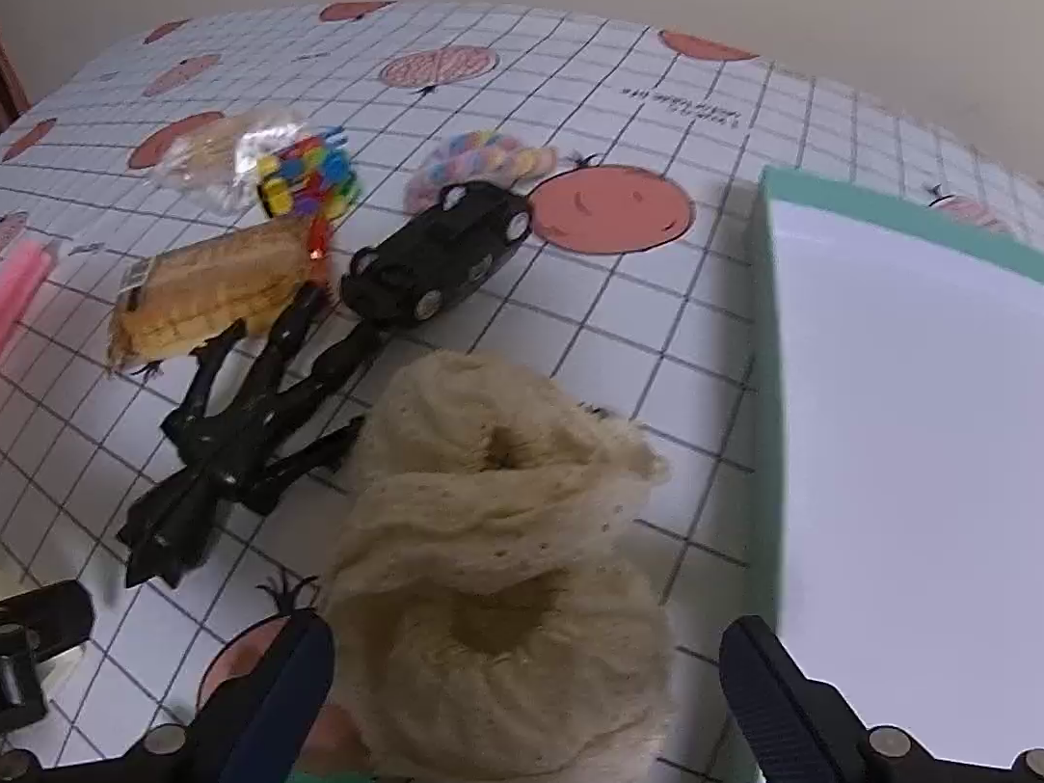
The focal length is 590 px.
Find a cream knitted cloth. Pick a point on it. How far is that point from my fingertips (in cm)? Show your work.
Where the fingertips would meet: pixel (526, 622), depth ≈ 12.9 cm
Cream knitted cloth: pixel (502, 599), depth ≈ 12.3 cm
Forward = object depth - fingertip depth = 12.3 - 12.9 = -0.6 cm
Right of the fingertips ≈ -0.5 cm
Down from the fingertips ≈ -0.7 cm
Straight-line distance = √(forward² + right² + down²) = √((-0.6)² + (-0.5)² + (-0.7)²) = 1.0 cm
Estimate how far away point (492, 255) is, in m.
0.19
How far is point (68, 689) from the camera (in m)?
0.14
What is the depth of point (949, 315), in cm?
19.6
